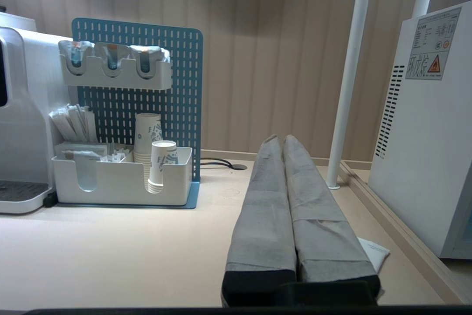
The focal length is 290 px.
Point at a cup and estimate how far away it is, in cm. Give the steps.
Location: (164, 147)
Edge pixels: (151, 161), (178, 163)
Size in the image = sqrt((178 - 151)^2 + (163 - 161)^2) = 27 px
Actual size: about 5.6 cm
Depth = focal length * actual size / size in the image = 290 * 5.6 / 27 = 60.1 cm
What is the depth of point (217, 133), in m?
1.01
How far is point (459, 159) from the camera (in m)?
0.49
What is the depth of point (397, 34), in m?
0.92
